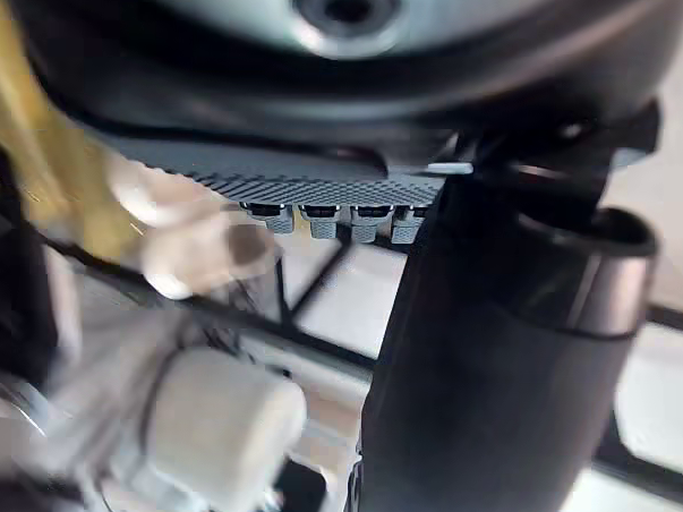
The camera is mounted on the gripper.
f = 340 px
[request] What distance is the spot at pixel <441, 504> from the camera at? Measure in millimeters.
[reply] The camera is separated from the spot at pixel <441, 504> by 60 millimetres.
[request] Which of the spot at pixel <409, 83> and the spot at pixel <3, 17> is at the greater distance from the camera?
[reply] For the spot at pixel <409, 83> versus the spot at pixel <3, 17>, the deeper object is the spot at pixel <3, 17>.
[request] How much farther from the camera is the spot at pixel <269, 215> than the spot at pixel <508, 488>? Measure in millimeters.
[reply] The camera's distance to the spot at pixel <269, 215> is greater than its distance to the spot at pixel <508, 488> by 78 millimetres.
[request] If I'm looking through this camera, how far away is the spot at pixel <219, 409>? Measure in millimeters.
[reply] The camera is separated from the spot at pixel <219, 409> by 980 millimetres.
[request] is the spot at pixel <366, 70> further away than 80 millimetres from cam
[reply] no
